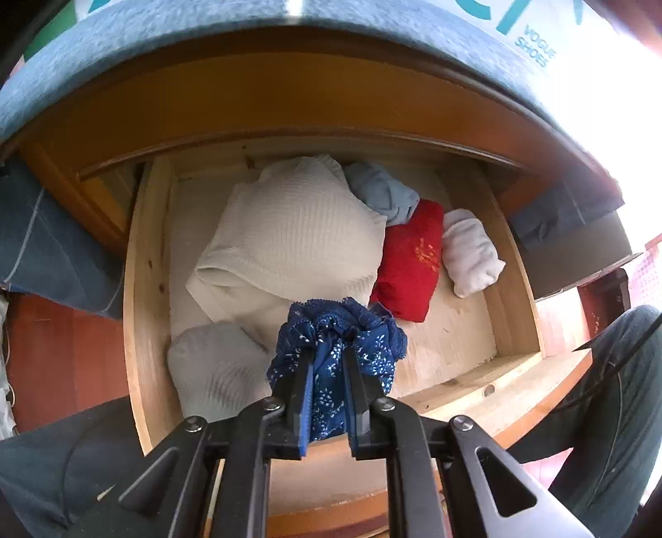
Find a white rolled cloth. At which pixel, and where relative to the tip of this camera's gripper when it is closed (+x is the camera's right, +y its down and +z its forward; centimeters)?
[469, 253], offset (13.2, -6.5, 8.1)

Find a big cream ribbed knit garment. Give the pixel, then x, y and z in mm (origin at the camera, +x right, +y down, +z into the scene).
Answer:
(289,236), at (-27, -34, 174)

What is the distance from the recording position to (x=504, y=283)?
0.221 m

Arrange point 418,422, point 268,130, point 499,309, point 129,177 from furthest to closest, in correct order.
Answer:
point 499,309
point 129,177
point 268,130
point 418,422

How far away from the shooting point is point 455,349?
227 millimetres

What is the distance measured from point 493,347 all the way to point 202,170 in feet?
1.213

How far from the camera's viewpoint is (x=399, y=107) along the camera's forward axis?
10.6cm

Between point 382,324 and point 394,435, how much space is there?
6.5 centimetres

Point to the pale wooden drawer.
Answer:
[142, 289]

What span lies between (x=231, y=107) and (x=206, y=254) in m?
0.122

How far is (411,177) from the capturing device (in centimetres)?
28.5

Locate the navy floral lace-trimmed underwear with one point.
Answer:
(335, 347)

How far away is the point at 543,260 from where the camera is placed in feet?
0.791

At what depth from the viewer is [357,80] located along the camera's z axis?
3.43 inches

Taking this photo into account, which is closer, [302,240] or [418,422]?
[418,422]

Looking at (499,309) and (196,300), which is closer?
(196,300)

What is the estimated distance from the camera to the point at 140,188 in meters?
0.156

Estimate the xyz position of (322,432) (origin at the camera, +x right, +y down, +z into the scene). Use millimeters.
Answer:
(-3, 63, 97)

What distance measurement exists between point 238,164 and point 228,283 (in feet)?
0.439

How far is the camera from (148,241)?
0.161 m

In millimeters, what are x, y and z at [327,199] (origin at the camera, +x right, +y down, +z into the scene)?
(-1, -66, 187)
